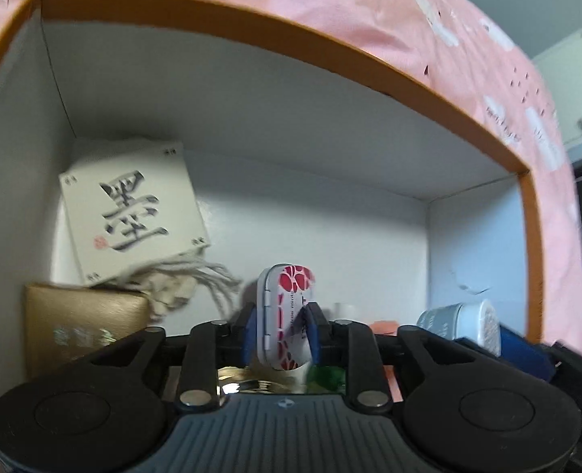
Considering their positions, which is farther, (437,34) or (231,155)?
(437,34)

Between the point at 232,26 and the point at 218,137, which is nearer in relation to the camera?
the point at 232,26

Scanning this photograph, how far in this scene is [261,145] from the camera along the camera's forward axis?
0.555 ft

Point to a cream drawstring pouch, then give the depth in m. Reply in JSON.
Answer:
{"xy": [170, 288], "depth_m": 0.138}

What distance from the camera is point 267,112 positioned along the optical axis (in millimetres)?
134

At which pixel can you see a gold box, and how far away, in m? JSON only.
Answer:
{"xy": [81, 324], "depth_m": 0.097}

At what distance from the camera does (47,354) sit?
0.087 m

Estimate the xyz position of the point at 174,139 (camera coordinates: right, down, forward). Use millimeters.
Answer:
(-65, -55, 155)

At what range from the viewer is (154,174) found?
0.135 m

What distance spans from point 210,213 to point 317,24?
9.47 inches

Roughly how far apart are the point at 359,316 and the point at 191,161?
154 millimetres

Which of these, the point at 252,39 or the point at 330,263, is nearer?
the point at 252,39

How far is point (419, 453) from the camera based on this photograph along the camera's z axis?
0.043 meters

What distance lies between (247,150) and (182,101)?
0.196 feet

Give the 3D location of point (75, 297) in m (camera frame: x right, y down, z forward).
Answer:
(-0.087, 0.025, 0.098)

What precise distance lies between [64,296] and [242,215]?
0.112 metres

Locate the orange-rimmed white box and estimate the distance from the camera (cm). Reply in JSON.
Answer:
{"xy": [324, 130], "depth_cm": 15.0}

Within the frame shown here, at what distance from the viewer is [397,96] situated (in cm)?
11.5

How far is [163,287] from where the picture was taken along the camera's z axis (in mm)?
134

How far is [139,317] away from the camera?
0.113m
